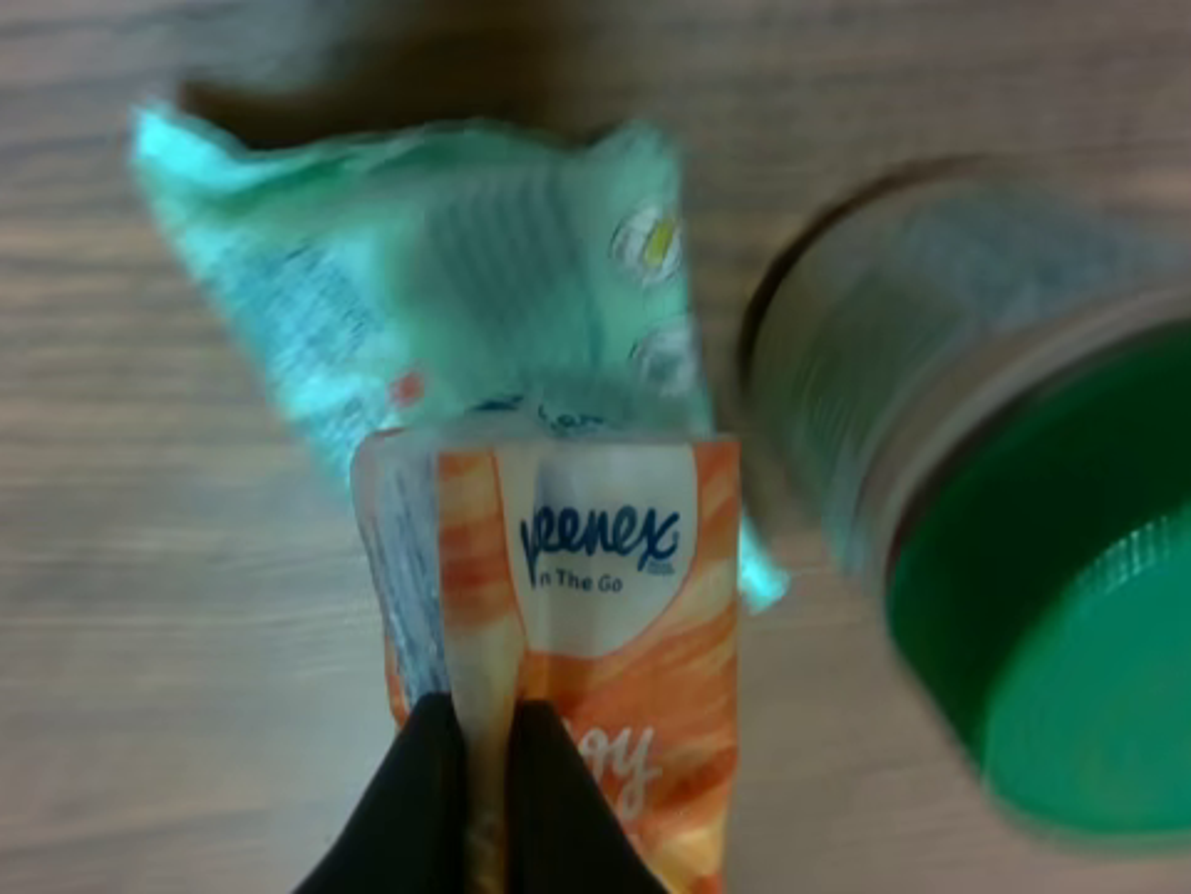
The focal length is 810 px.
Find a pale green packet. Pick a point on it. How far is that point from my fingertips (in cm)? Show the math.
Where the fingertips would meet: pixel (494, 740), depth ≈ 9.5 cm
Pale green packet: pixel (435, 264), depth ≈ 10.9 cm
Forward = object depth - fingertip depth = 10.9 - 9.5 = 1.4 cm
Right of the fingertips ≈ -0.8 cm
Down from the fingertips ≈ -5.9 cm
Distance = √(forward² + right² + down²) = √(1.4² + (-0.8)² + (-5.9)²) = 6.1 cm
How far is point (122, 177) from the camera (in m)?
0.130
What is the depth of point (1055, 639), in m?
0.082
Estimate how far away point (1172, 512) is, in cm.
7.6
